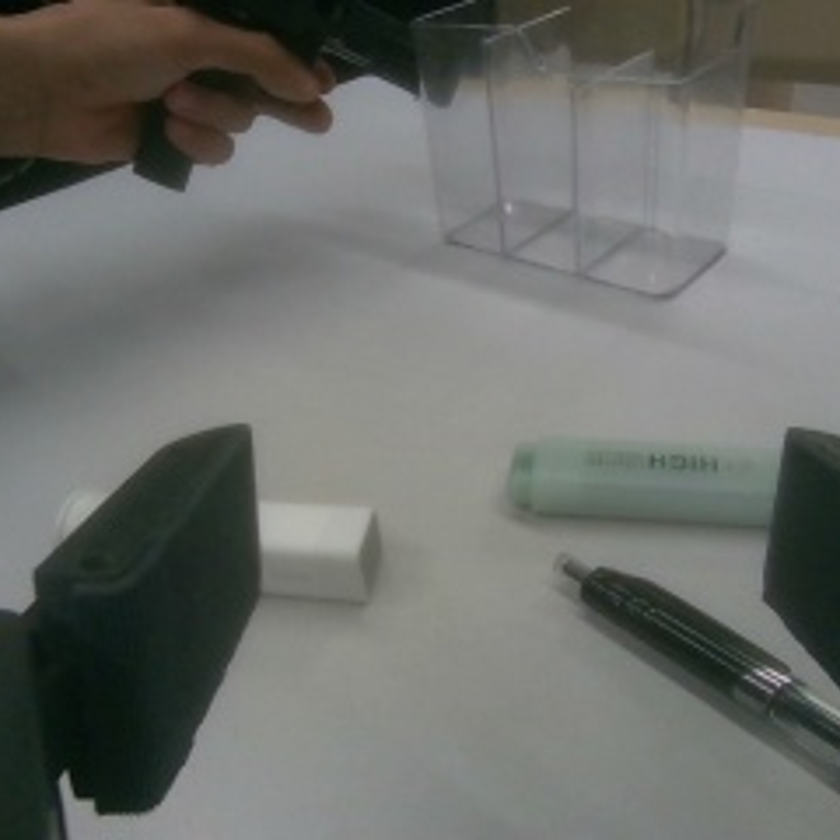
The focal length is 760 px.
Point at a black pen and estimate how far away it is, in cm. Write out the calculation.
Location: (719, 659)
Endpoints: (744, 706), (775, 660)
Span in pixels = sqrt((775 - 744)**2 + (706 - 660)**2) = 55 px
Actual span ~ 1.2 cm
Distance = focal length * actual span / span in pixels = 760 * 1.2 / 55 = 16.6 cm
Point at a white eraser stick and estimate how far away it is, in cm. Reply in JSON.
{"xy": [316, 547], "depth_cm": 20.0}
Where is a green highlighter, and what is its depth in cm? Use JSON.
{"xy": [649, 481], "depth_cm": 21.4}
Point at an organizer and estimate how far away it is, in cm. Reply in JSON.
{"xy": [579, 159], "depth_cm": 29.9}
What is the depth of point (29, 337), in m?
0.354
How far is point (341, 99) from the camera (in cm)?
61.3
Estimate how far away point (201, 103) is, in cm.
31.3
